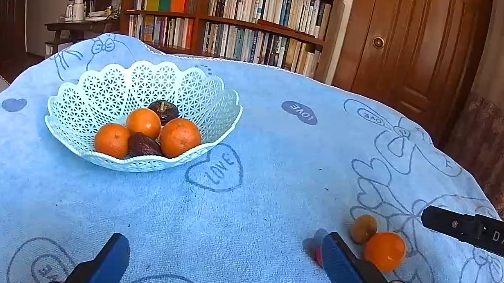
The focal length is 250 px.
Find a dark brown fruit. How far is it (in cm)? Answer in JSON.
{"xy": [140, 145], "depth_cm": 22.7}
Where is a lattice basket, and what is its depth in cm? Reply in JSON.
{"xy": [104, 97], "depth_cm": 30.6}
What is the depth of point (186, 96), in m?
0.335
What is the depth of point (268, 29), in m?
1.227
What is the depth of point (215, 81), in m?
0.316
